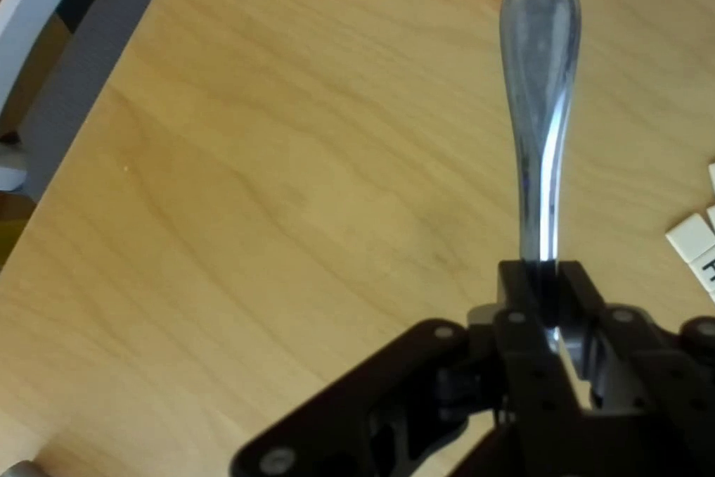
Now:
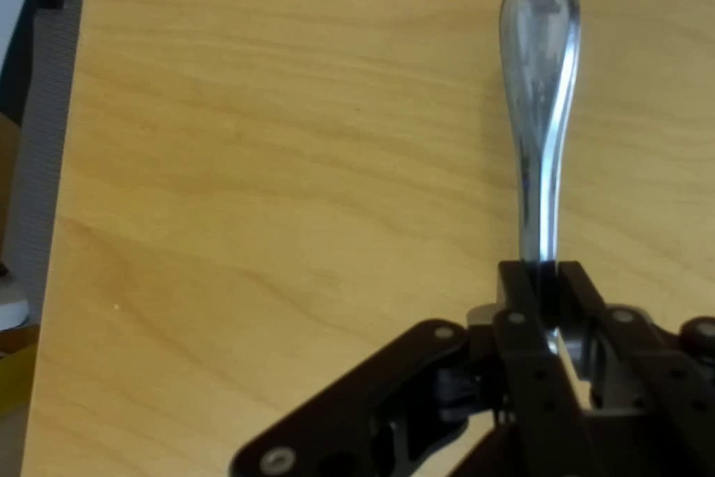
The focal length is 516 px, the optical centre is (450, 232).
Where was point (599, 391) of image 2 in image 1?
on the gripper
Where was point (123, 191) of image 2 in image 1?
[165, 81]
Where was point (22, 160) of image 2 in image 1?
[69, 49]
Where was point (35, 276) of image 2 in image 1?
[41, 153]
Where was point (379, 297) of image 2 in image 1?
[332, 225]
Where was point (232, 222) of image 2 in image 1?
[239, 131]
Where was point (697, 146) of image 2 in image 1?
[601, 184]
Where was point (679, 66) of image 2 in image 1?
[604, 121]
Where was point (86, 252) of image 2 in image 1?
[118, 119]
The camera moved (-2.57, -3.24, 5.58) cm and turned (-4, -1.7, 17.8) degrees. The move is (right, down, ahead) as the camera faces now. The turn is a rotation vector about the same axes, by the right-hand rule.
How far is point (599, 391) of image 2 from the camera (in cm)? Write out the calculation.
Match in image 1: it moves with the camera, so can't triangulate
Estimated depth ≈ 12.9 cm
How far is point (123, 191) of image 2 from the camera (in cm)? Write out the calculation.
Match in image 1: (165, 81)
Lens distortion: small
Corrected for the turn = (165, 81) rotated by (4, 1.7, -17.8) degrees = (142, 138)
Parallax in y = 138 - 191 = -53 px
Pixels from centre = 138 - 232 = -94 px
Depth = (focal length * move down - pixels from centre * move ahead) / parallax = (516 * (-3.24) - (-94) * 5.58) / (-53) = (-1671.84 - (-524.52)) / (-53) = -1147.32 / (-53) = 21.6 cm
